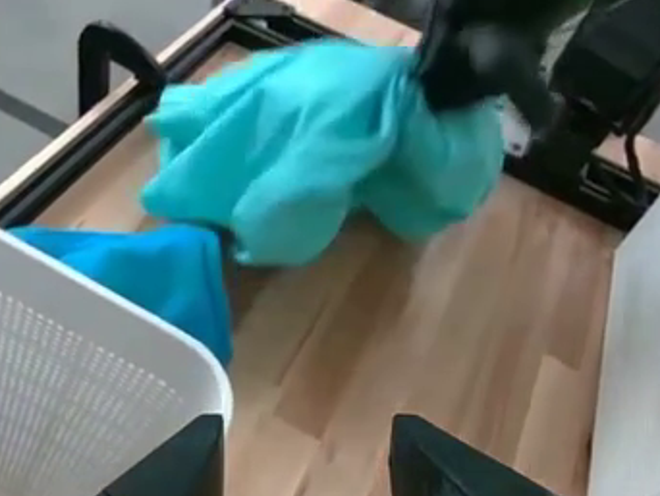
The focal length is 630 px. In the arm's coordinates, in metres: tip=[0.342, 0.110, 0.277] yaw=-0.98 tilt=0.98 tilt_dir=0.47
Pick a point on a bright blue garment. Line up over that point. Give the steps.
Bright blue garment: at (157, 265)
Spot straight below the gripper: below the image
Gap right in the image ≈ -0.042 m
Gap up in the image ≈ 0.238 m
Image right, in the arm's axes = (cos(yaw), sin(yaw)) = (cos(-0.98), sin(-0.98)) = (0.557, -0.830)
Image up, in the arm's axes = (-sin(yaw), cos(yaw)) = (0.830, 0.557)
Move = gap right · image right + gap up · image up = -0.042 · (0.557, -0.830) + 0.238 · (0.830, 0.557) = (0.174, 0.167) m
New position = tip + move = (0.342, 0.110) + (0.174, 0.167) = (0.516, 0.277) m
Distance to move = √(0.174² + 0.167²) = 0.241 m
Lined up already (within 0.02 m)? 0.241 ≥ 0.02, so no
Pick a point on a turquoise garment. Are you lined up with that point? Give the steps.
Turquoise garment: at (305, 137)
Spot straight below the gripper: below the image
Gap right in the image ≈ 0.050 m
Gap up in the image ≈ 0.307 m
Image right, in the arm's axes = (cos(yaw), sin(yaw)) = (cos(-0.98), sin(-0.98)) = (0.557, -0.830)
Image up, in the arm's axes = (-sin(yaw), cos(yaw)) = (0.830, 0.557)
Move = gap right · image right + gap up · image up = 0.050 · (0.557, -0.830) + 0.307 · (0.830, 0.557) = (0.283, 0.129) m
New position = tip + move = (0.342, 0.110) + (0.283, 0.129) = (0.625, 0.239) m
Distance to move = √(0.283² + 0.129²) = 0.311 m
Lined up (within 0.02 m)? 0.311 ≥ 0.02, so no
